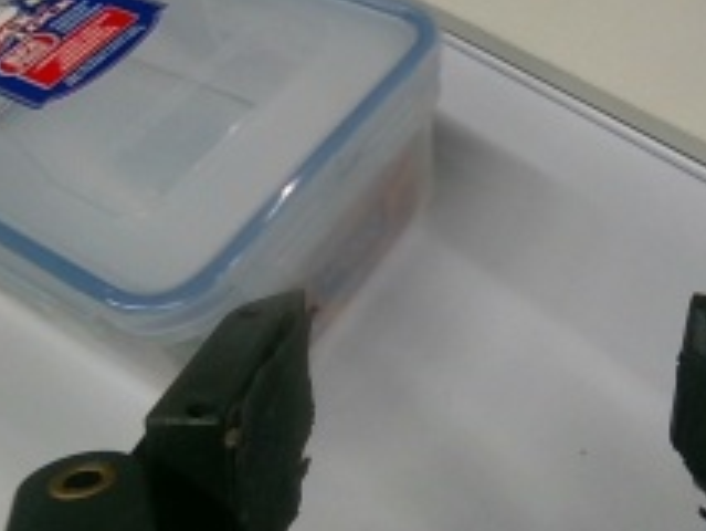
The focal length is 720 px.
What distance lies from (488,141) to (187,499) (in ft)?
0.715

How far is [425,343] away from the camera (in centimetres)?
21.9

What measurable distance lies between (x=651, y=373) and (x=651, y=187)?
0.074 metres

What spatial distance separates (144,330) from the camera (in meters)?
0.165

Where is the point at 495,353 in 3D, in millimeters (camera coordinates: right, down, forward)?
(43, 26, 213)

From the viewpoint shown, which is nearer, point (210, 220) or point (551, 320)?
point (210, 220)

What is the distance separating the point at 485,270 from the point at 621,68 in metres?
0.101

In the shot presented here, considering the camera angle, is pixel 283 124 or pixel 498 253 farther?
pixel 498 253

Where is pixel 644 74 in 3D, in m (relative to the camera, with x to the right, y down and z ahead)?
(0.109, -0.071, 0.263)

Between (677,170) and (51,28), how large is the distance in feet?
0.673

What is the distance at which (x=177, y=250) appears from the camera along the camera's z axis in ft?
0.554

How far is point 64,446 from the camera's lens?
0.218 meters

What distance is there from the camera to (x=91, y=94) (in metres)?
0.204

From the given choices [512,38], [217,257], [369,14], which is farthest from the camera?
[512,38]

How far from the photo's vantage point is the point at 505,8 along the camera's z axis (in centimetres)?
29.8

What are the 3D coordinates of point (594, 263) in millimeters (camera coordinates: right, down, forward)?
(78, -1, 227)

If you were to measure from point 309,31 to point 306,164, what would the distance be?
0.050 m

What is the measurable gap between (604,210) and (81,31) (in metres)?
0.172

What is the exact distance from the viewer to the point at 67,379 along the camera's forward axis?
232 mm

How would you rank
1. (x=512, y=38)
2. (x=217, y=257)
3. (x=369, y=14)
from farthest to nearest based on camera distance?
(x=512, y=38)
(x=369, y=14)
(x=217, y=257)

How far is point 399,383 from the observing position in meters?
0.212

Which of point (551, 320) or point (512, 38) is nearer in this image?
point (551, 320)

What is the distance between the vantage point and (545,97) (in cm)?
27.6
